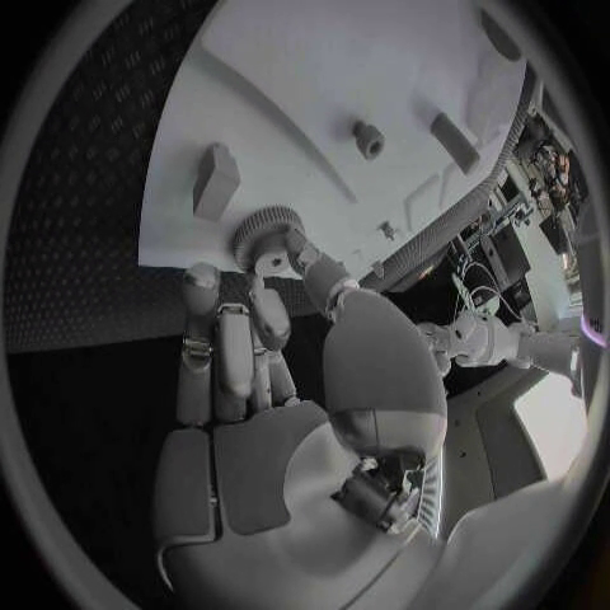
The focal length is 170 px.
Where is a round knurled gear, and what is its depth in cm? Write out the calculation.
Pixel: (267, 223)
Edges: (234, 255), (293, 210)
Size in pixels = sqrt((293 - 234)^2 + (255 - 210)^2) = 74 px
Actual size ≈ 5.0 cm
Distance = focal length * actual size / size in pixels = 170 * 5.0 / 74 = 11.5 cm
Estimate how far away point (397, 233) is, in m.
0.243
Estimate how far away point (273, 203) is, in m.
0.112
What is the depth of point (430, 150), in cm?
10.5
